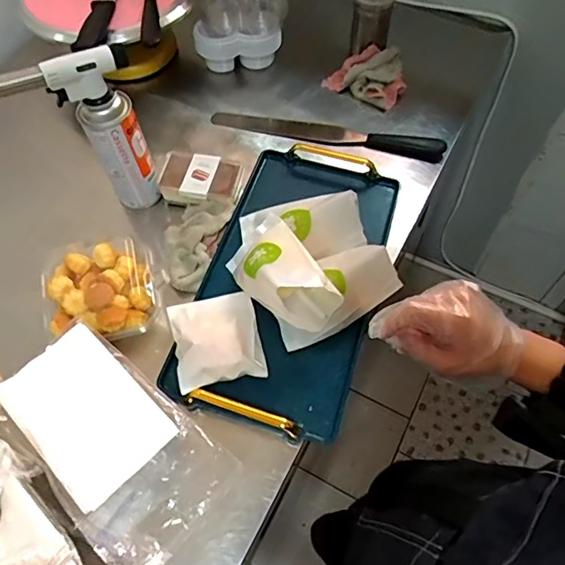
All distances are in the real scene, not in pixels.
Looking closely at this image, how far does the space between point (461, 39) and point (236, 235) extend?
24.85 inches

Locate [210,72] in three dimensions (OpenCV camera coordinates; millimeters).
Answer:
(-127, -371, 877)

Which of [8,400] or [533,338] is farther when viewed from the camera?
[8,400]

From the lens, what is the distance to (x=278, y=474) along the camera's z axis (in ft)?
1.781

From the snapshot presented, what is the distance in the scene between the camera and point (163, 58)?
2.943 ft

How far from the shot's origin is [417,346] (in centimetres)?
43.6

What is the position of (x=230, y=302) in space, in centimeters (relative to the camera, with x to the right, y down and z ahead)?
(-6.5, 2.5, 61.5)

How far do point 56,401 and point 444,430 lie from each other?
3.442 ft

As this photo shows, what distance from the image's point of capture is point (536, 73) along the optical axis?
3.314ft

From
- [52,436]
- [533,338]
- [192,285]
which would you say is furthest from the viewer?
[192,285]

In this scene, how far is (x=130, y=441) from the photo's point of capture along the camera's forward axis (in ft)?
1.643

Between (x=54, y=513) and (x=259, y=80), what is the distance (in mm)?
739

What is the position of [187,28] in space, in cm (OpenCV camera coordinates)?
(-16.1, -43.1, 84.1)

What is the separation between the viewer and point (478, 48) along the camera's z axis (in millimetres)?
968

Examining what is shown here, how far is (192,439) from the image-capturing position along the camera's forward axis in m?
0.499

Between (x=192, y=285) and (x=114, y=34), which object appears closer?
(x=192, y=285)

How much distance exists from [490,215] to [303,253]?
0.861 meters

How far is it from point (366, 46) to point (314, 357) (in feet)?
1.874

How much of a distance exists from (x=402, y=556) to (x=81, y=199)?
29.28 inches

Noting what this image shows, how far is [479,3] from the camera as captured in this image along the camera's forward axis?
1.234m

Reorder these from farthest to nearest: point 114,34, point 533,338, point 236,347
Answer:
point 114,34 > point 236,347 > point 533,338

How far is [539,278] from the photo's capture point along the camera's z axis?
4.552ft

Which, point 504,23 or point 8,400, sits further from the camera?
point 504,23
